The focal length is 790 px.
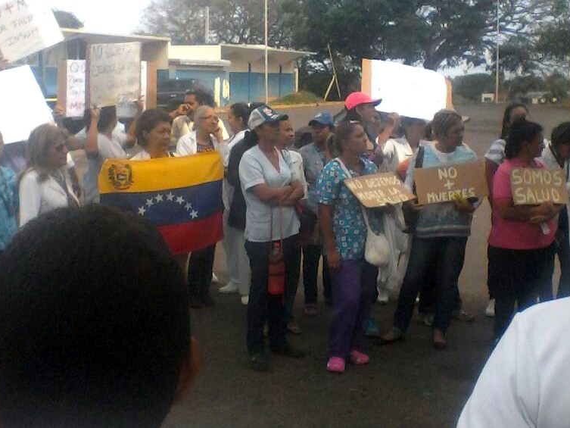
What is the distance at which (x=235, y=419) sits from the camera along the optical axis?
4.46 meters

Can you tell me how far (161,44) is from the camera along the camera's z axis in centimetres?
3788

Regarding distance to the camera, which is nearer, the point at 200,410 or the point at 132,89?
the point at 200,410

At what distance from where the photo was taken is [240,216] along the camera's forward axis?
244 inches

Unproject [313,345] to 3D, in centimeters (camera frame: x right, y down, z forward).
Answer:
(21, 97, 578)

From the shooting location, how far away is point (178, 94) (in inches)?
1007

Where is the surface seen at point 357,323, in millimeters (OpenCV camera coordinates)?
(502, 753, 5421)

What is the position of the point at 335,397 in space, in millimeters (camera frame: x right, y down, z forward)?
(311, 1122, 4808)

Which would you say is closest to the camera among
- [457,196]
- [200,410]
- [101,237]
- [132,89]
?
[101,237]

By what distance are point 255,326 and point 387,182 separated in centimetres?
132

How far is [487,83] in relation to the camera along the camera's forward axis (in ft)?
139

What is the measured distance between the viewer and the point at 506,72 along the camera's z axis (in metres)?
41.7

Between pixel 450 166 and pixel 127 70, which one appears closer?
pixel 450 166

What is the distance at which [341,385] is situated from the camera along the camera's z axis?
5.00 metres

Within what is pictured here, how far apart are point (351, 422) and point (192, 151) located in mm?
2878

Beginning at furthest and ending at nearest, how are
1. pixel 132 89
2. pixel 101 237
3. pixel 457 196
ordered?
pixel 132 89 > pixel 457 196 > pixel 101 237

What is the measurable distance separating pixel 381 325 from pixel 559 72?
111 ft

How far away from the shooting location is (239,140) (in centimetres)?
614

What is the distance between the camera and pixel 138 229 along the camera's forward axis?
1.13 meters

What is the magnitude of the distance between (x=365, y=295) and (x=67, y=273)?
4438 mm

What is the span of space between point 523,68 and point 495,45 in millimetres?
2090

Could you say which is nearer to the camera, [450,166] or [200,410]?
[200,410]

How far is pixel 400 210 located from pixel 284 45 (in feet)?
165
